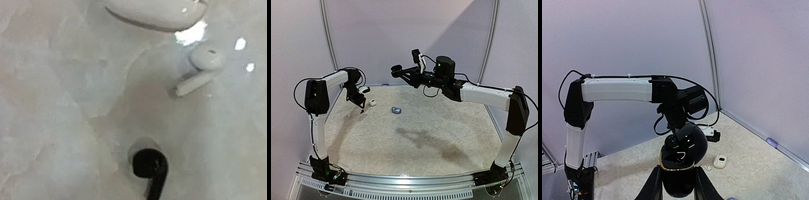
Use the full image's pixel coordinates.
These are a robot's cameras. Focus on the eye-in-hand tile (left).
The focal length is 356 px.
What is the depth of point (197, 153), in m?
0.187
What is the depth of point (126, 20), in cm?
17.3
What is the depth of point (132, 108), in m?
0.182
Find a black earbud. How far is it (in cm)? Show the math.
Pixel: (148, 174)
Opposite edges: (137, 176), (166, 176)
Span in the image = 166 - 137 = 29 px
Physical span ≈ 1.5 cm
Depth = focal length * physical span / span in the image = 356 * 1.5 / 29 = 18.4 cm
